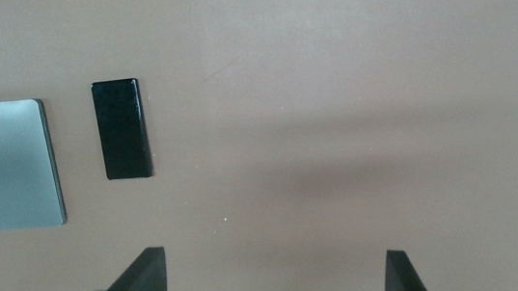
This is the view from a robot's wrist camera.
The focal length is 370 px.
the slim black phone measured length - 15.6 cm
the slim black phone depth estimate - 57.6 cm
